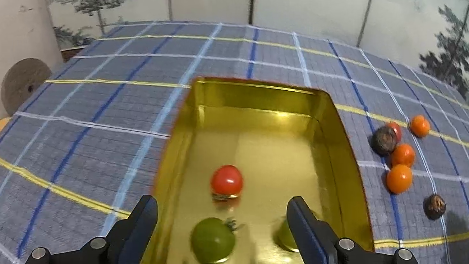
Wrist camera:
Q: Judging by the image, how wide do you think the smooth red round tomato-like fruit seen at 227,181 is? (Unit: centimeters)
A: That'd be about 2.9 centimeters.
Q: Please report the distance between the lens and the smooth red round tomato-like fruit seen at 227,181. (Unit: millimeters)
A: About 194 millimeters from the camera.
